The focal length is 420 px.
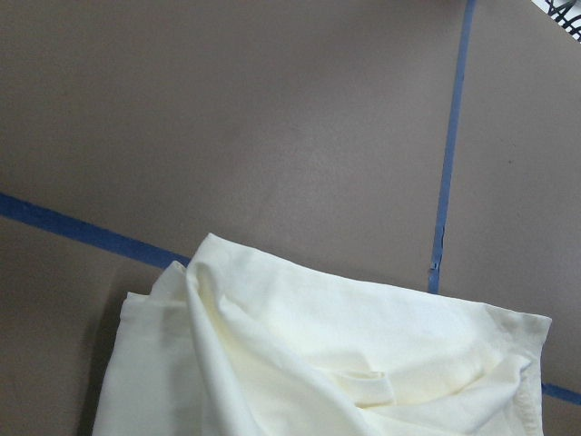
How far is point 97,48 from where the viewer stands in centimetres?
22.5

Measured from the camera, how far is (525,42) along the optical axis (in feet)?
1.42

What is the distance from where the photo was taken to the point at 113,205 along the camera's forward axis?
0.21 meters

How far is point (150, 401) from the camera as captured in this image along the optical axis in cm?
19.3

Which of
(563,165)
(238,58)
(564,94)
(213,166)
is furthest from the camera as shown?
(564,94)

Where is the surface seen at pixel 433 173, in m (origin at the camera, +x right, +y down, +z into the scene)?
(0.111, -0.036, 0.329)

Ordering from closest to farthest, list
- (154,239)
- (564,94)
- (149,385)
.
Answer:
(149,385) → (154,239) → (564,94)

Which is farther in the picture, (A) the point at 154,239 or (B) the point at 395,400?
(B) the point at 395,400

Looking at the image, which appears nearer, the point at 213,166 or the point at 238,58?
the point at 213,166

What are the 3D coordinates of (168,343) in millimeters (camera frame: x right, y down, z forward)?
(-58, 59, 201)

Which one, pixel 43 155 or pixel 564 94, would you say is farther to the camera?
pixel 564 94

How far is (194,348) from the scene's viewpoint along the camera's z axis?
0.20 meters

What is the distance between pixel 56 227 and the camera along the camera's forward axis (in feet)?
0.65

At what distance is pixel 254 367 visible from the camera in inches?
8.51

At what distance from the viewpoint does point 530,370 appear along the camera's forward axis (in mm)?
328

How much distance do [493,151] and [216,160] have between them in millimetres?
256

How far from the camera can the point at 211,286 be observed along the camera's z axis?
212 mm

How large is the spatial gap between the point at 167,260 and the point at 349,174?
13.6 cm

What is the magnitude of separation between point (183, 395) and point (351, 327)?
10.5cm

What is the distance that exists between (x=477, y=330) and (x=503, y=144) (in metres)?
0.17

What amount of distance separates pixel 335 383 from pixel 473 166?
0.22 meters

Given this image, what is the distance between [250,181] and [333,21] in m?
0.15

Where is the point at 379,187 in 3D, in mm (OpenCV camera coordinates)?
(63, -23, 300)
